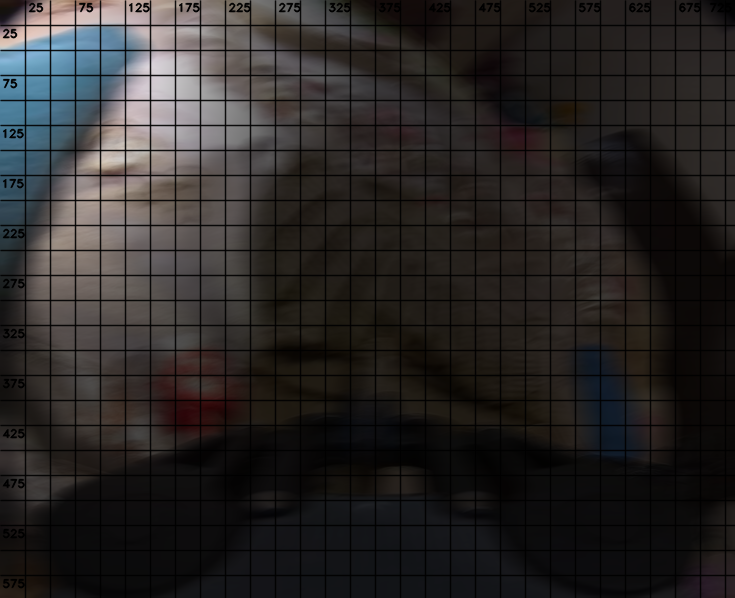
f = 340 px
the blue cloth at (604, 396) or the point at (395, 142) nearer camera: point at (395, 142)
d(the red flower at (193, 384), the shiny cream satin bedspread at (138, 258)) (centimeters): 7.2
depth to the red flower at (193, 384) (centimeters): 14.8
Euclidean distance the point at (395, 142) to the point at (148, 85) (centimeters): 30.7
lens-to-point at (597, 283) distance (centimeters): 75.4
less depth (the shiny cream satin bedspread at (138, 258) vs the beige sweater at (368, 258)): shiny cream satin bedspread
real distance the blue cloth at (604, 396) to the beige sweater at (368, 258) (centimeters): 55.5
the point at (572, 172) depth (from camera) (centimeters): 97.5
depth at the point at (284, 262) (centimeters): 19.0
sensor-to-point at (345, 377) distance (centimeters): 20.0
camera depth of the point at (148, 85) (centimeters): 17.0
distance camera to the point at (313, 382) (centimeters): 18.4
